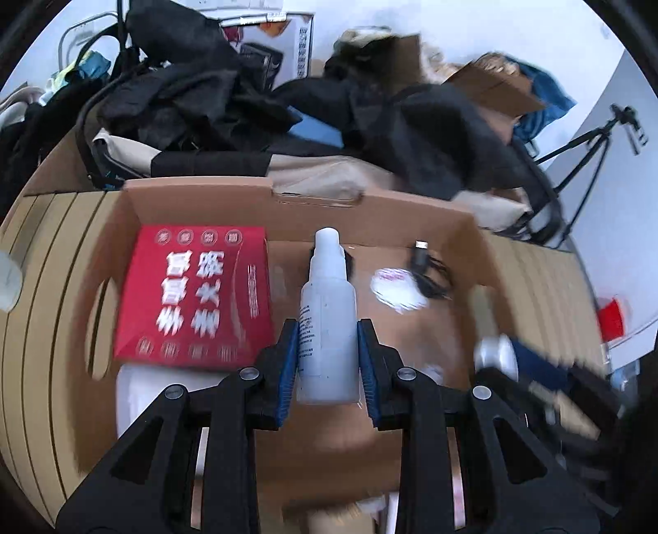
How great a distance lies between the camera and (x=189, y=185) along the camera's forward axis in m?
0.149

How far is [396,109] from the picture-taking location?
0.232 meters

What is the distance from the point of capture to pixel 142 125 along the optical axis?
9.57 inches

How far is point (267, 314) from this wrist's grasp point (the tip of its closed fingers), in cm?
4.0

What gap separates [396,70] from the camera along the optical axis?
353 mm

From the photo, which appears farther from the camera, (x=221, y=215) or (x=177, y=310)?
(x=221, y=215)

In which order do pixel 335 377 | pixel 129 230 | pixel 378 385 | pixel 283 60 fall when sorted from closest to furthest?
pixel 378 385, pixel 335 377, pixel 129 230, pixel 283 60

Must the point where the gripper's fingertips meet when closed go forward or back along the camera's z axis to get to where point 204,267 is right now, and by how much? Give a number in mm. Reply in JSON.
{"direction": "forward", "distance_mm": 25}

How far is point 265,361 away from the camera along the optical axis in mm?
86

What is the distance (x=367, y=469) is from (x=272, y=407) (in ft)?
0.454

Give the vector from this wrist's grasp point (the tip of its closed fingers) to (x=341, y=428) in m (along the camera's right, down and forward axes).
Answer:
(0.011, 0.083, 0.022)

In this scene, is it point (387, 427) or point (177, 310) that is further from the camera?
point (177, 310)

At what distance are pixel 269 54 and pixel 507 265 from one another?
61.1 cm

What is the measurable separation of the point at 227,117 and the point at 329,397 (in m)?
0.290

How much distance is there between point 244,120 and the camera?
27.9cm

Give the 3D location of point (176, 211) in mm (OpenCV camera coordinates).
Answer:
(-109, -37, 160)

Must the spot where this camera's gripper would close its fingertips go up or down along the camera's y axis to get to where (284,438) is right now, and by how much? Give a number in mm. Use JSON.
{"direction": "down", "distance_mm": 86}

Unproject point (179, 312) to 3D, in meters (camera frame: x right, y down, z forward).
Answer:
(-0.092, 0.032, 0.138)

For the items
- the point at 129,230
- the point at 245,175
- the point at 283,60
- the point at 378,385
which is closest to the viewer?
the point at 378,385

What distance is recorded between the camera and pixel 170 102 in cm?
24.5

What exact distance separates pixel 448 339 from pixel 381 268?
9.2cm

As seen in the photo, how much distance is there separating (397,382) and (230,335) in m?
0.103

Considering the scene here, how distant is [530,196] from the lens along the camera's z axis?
0.369 m

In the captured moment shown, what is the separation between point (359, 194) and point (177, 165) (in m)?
0.218

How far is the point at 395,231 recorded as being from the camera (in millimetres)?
222

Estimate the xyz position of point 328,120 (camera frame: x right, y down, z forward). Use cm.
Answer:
(0.4, -26.0, 41.4)

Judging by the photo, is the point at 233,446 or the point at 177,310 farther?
the point at 177,310
